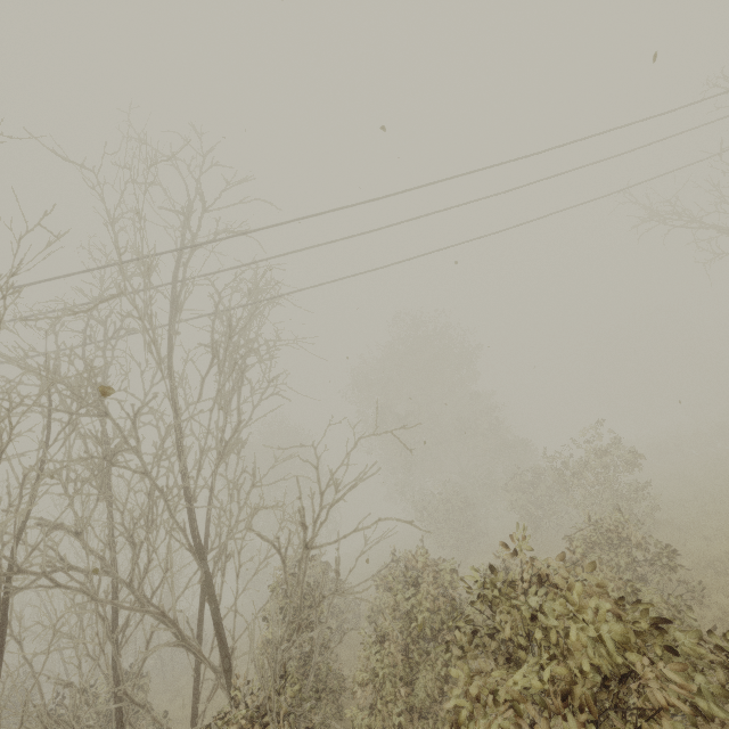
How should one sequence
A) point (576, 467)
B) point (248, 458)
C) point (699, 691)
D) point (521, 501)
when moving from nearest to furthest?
point (699, 691)
point (576, 467)
point (521, 501)
point (248, 458)

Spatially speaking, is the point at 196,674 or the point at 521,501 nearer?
the point at 196,674

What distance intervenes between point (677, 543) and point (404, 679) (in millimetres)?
10202

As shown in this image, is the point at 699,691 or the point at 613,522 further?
the point at 613,522

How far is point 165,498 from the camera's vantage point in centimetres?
609

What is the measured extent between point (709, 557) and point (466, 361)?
21932 mm

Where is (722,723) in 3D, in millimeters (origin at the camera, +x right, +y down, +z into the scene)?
(3684, 3695, 3748)

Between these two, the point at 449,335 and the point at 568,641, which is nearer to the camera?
the point at 568,641

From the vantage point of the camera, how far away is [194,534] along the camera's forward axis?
21.1 ft

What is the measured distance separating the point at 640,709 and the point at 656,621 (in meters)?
0.75

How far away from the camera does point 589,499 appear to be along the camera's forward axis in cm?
1401

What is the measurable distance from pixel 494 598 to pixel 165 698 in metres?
16.8

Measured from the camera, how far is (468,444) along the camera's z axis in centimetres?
2636

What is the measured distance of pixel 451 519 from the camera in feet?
67.9

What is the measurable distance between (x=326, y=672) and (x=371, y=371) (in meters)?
25.1

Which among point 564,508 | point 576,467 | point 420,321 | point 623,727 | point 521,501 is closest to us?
point 623,727

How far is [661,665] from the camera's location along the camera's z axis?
3.22 m

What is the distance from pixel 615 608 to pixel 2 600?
728cm

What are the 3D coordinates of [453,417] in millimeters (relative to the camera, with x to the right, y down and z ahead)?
(7701, 4561, 31391)

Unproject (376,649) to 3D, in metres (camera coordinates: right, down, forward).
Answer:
(0.22, 5.19, 6.63)
